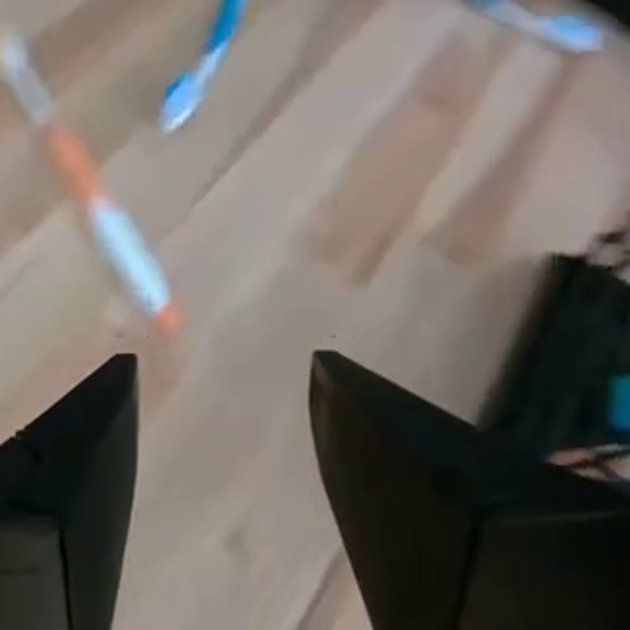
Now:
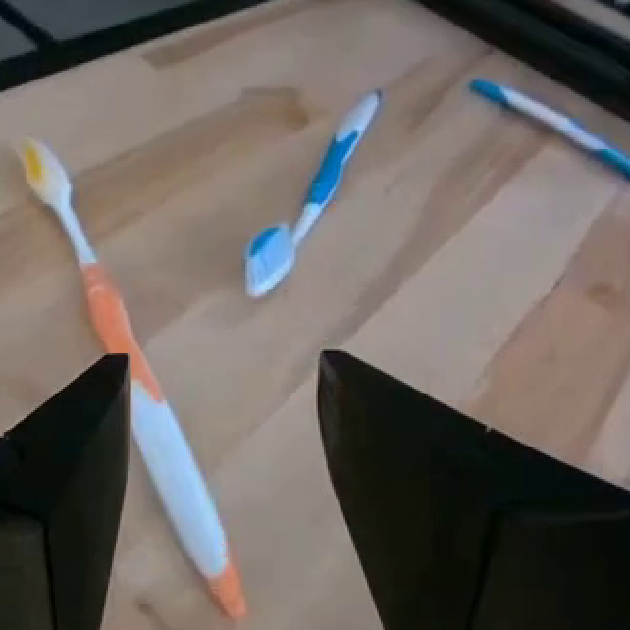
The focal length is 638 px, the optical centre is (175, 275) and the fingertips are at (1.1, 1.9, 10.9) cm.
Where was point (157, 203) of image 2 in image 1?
[89, 64]
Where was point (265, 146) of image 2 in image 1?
[174, 0]
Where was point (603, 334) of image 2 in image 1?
[430, 133]
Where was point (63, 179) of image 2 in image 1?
[16, 52]
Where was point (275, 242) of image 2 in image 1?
[180, 90]
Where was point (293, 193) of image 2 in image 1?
[197, 42]
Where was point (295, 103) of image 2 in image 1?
out of view
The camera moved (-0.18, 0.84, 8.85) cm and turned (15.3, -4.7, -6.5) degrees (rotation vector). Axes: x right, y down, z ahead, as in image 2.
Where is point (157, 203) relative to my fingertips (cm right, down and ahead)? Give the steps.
Same point in image 1: (89, 64)
Lens distortion: small
With the camera's turn undone = (89, 64) rotated by (-15.3, 4.7, 6.5) degrees = (159, 237)
Parallax in y = 237 - 203 = 34 px
Pixels from centre = 237 - 275 = -38 px
Depth = (focal length · move down - pixels from centre · move ahead) / parallax = (638 · 0.84 - (-38) · 8.85) / 34 = (535.92 - (-336.3)) / 34 = 872.22 / 34 = 25.7 cm
Right of the camera = (x - centre x) · depth / focal length = (157 - 175) · 25.7 / 638 = -0.7 cm
Down from the camera = (y - centre y) · depth / focal length = (203 - 275) · 25.7 / 638 = -2.9 cm
Offset = (right, down, depth) - fingertips = (-0.7, -2.9, 25.7) - (1.1, 1.9, 10.9) = (-1.8, -4.8, 14.8) cm
Would the fingertips close on that exact spot? no
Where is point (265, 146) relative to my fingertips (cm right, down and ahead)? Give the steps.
Same point in image 1: (174, 0)
Lens distortion: small
With the camera's turn undone = (174, 0) rotated by (-15.3, 4.7, 6.5) degrees = (245, 188)
Parallax in y = 188 - 146 = 42 px
Pixels from centre = 188 - 275 = -87 px
Depth = (focal length · move down - pixels from centre · move ahead) / parallax = (638 · 0.84 - (-87) · 8.85) / 42 = (535.92 - (-769.95)) / 42 = 1305.87 / 42 = 31.1 cm
Right of the camera = (x - centre x) · depth / focal length = (265 - 175) · 31.1 / 638 = 4.4 cm
Down from the camera = (y - centre y) · depth / focal length = (146 - 275) · 31.1 / 638 = -6.3 cm
Offset = (right, down, depth) - fingertips = (4.4, -6.3, 31.1) - (1.1, 1.9, 10.9) = (3.3, -8.2, 20.2) cm
Would the fingertips close on that exact spot? no
